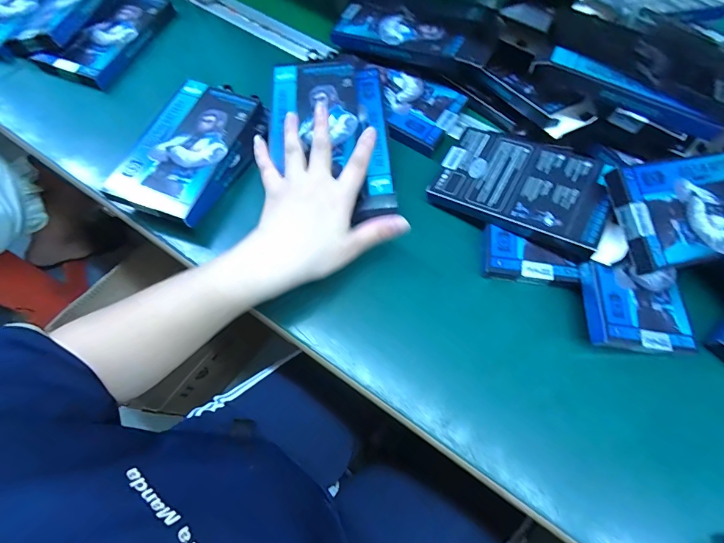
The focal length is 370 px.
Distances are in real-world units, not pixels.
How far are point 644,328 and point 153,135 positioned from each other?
509 mm

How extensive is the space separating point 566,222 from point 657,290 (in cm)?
10.6

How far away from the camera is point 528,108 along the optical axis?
1.333 ft

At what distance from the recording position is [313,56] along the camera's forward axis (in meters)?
0.412

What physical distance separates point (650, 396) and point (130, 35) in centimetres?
71.0

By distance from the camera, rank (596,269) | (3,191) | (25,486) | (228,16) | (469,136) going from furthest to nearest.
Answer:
1. (3,191)
2. (228,16)
3. (469,136)
4. (596,269)
5. (25,486)

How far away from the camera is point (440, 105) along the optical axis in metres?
0.437

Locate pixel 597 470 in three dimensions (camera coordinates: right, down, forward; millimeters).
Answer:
(195, 165, 304)

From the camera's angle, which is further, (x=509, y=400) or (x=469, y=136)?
(x=469, y=136)

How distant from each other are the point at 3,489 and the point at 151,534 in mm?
70

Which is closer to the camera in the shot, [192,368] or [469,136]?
[469,136]

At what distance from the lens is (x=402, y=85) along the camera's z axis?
0.446 meters

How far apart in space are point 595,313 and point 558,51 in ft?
0.823

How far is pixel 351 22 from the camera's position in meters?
0.451

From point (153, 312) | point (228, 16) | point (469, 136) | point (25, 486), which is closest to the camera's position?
point (25, 486)

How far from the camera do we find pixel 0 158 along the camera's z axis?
0.652 metres

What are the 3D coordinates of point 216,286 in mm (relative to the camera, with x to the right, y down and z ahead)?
(-121, 12, 307)

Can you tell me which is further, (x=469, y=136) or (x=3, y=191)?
(x=3, y=191)

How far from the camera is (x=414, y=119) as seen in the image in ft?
1.402

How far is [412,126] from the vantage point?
424mm

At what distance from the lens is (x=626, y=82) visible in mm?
342

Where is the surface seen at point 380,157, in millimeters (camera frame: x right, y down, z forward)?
(20, -121, 390)

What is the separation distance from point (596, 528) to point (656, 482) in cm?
6.7
